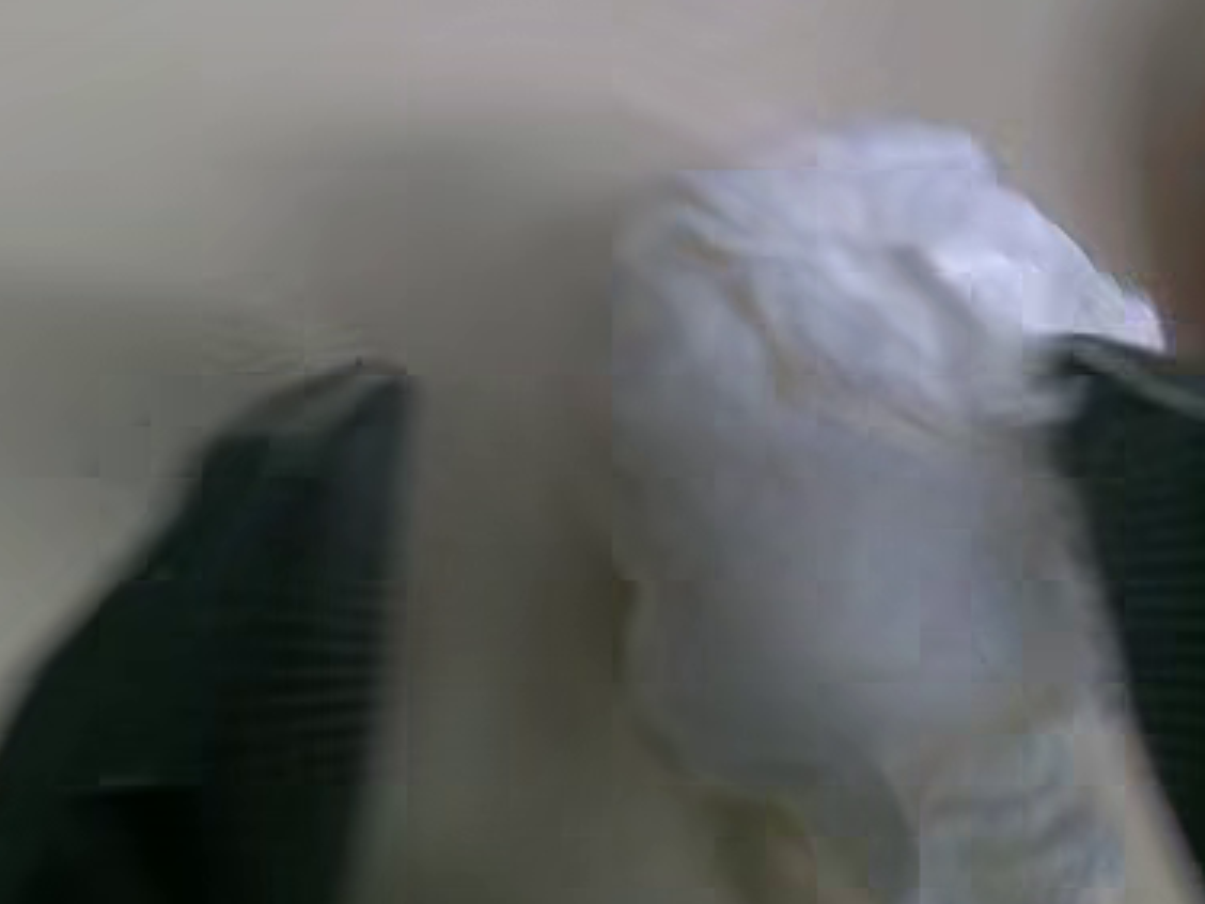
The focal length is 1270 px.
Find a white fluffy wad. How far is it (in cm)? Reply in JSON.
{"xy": [863, 645], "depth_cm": 9.2}
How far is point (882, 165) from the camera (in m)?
0.111
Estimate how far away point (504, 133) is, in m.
0.152
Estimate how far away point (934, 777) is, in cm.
9.0
